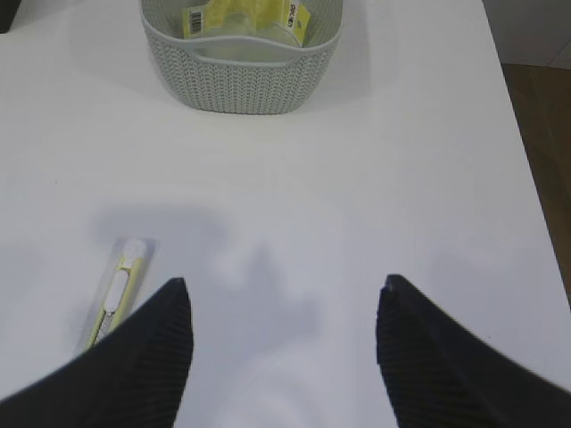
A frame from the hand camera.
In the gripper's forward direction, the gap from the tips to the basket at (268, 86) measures 9.8 inches.
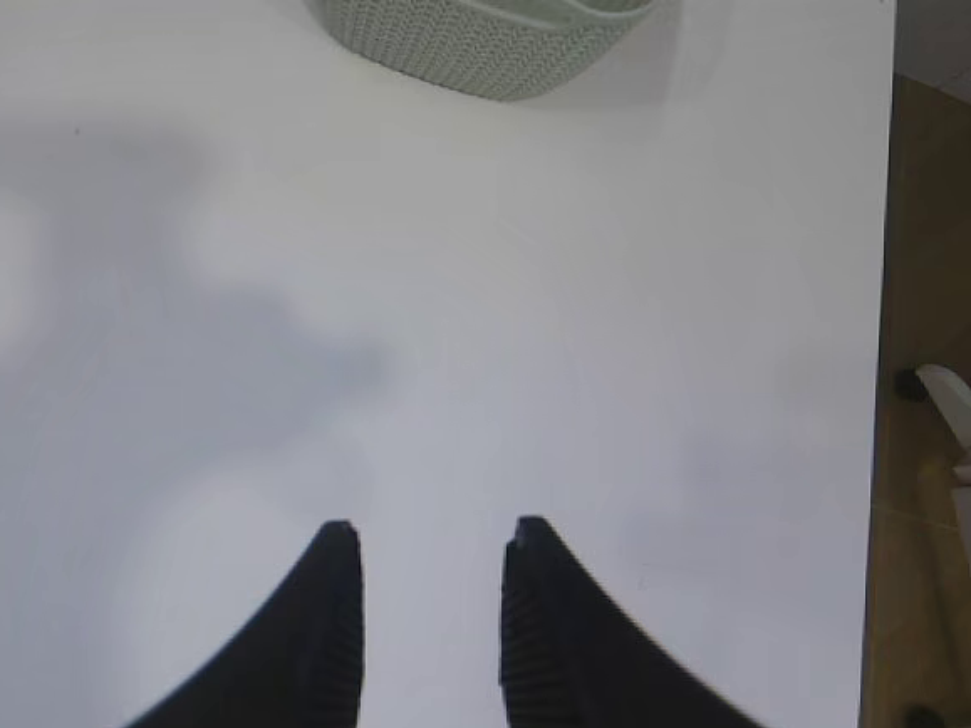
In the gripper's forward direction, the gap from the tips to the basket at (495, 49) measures 10.5 inches.
